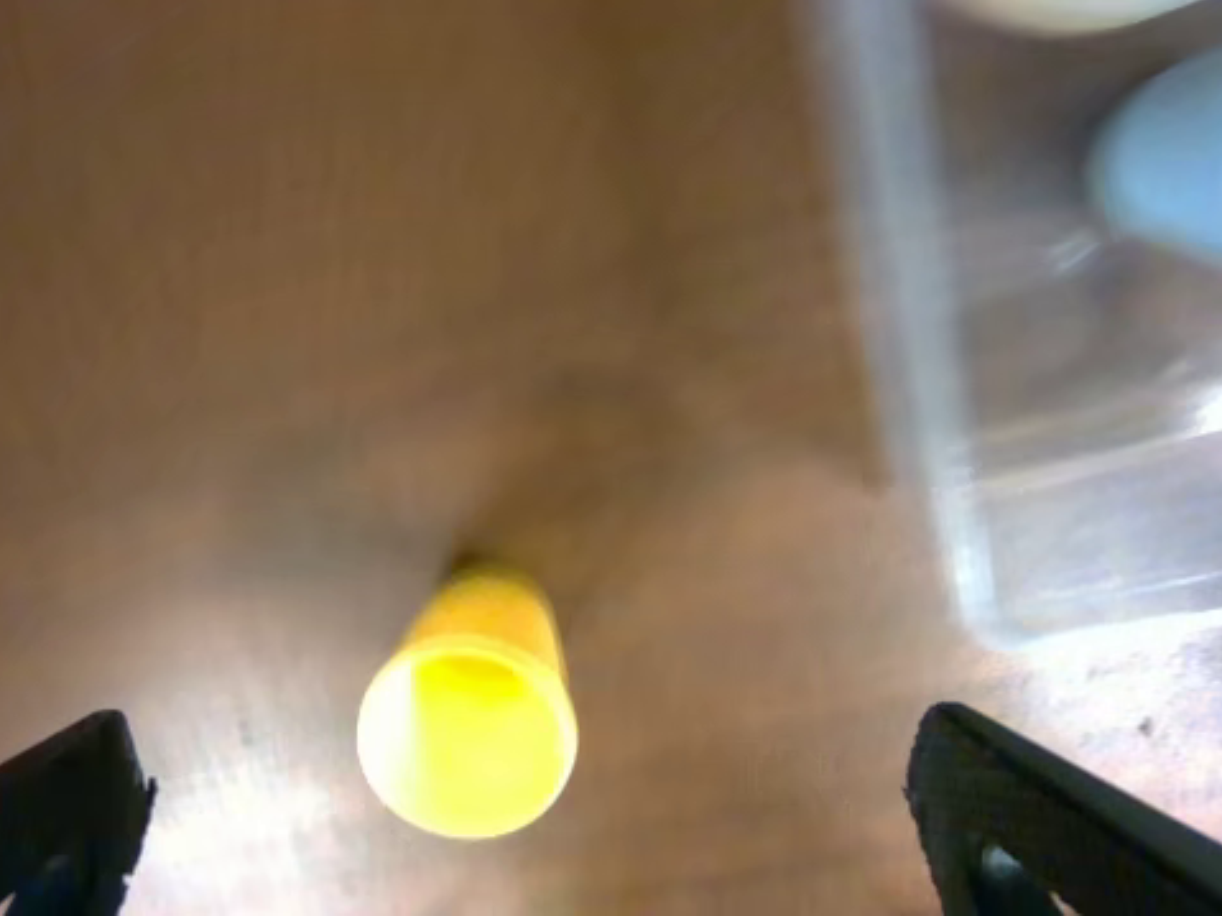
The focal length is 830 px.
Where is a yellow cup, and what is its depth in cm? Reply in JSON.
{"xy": [468, 725], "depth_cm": 33.0}
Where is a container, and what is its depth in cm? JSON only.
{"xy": [1113, 384], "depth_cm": 31.8}
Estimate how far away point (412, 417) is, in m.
0.340
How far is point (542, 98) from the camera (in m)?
0.300
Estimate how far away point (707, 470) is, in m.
0.340
